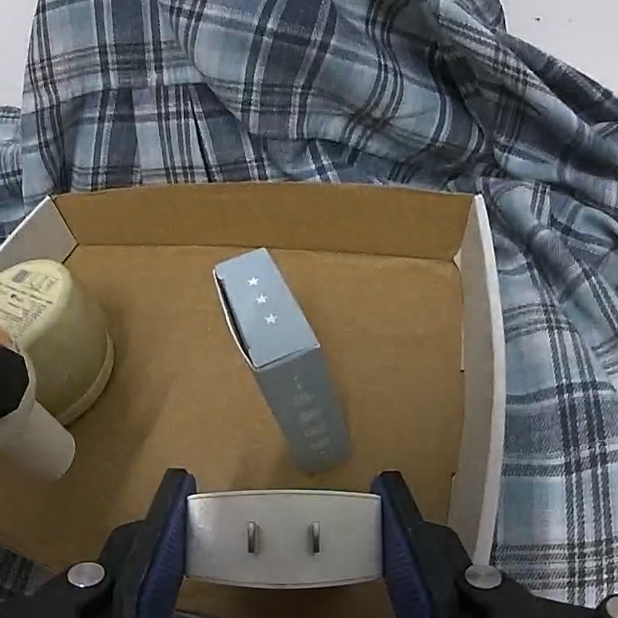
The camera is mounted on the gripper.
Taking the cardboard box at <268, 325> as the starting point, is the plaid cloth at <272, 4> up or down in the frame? up
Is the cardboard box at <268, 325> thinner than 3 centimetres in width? Yes.
